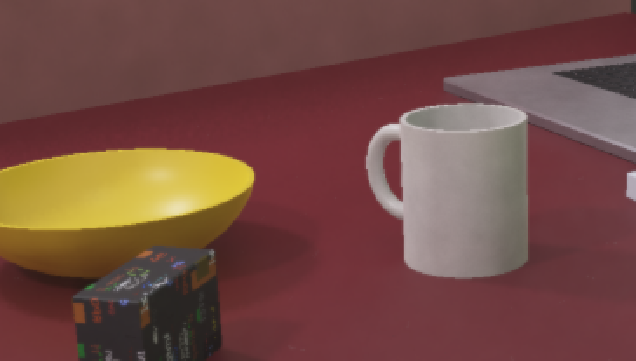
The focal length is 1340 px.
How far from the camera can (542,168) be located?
96.0 centimetres

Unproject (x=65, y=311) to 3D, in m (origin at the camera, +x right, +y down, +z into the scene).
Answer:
(-0.135, 0.070, 0.726)

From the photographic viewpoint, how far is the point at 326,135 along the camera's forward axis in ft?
3.59

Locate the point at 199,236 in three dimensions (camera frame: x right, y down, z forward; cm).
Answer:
(-6.6, 3.1, 75.3)

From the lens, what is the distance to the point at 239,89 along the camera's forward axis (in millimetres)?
1295

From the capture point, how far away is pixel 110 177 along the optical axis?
880mm

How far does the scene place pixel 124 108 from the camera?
123.4cm

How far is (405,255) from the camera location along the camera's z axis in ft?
2.54

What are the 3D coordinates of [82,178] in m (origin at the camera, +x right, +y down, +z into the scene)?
(-0.151, -0.001, 0.876)

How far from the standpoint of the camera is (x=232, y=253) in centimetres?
80.7

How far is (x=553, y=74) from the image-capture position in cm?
123.5

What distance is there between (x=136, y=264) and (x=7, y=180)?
24.2cm

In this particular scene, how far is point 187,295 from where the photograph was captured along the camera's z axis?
0.63m
